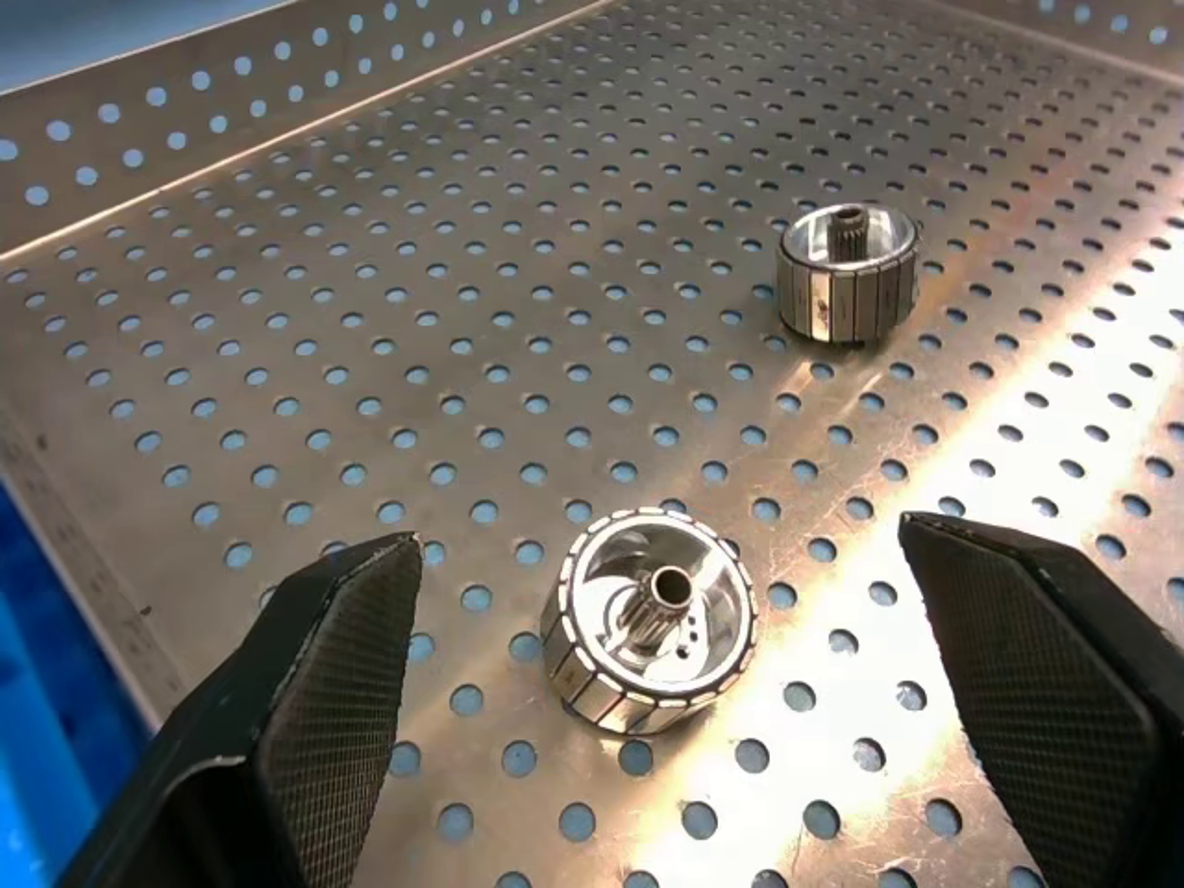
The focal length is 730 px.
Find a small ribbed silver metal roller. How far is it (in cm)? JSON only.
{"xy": [848, 254], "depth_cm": 19.3}
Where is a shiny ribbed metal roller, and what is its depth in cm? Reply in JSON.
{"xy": [652, 605], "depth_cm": 12.7}
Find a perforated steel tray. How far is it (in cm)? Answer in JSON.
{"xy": [467, 313], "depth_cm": 20.9}
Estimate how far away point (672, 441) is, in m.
0.183
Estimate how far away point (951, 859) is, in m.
0.125
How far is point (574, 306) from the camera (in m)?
0.210
